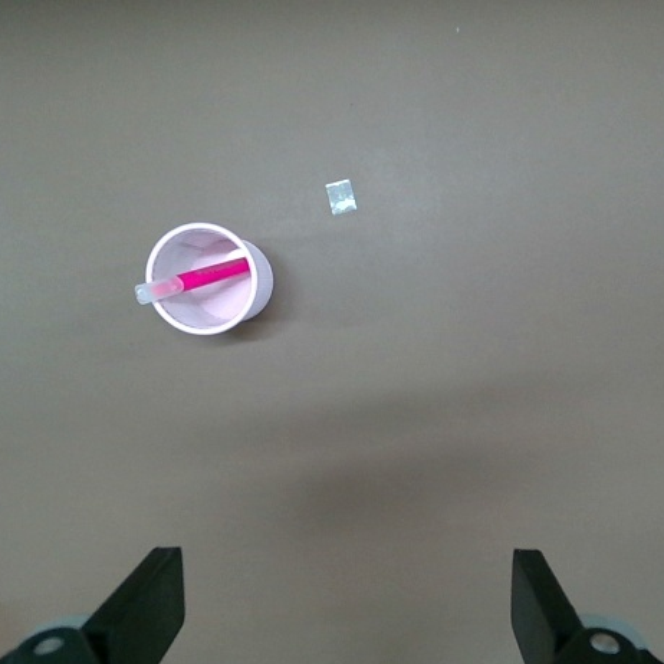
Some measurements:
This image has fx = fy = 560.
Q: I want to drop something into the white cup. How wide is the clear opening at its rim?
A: 8.3 cm
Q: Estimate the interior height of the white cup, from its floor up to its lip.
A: 8.8 cm
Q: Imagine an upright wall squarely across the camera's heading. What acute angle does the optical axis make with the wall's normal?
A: 83 degrees
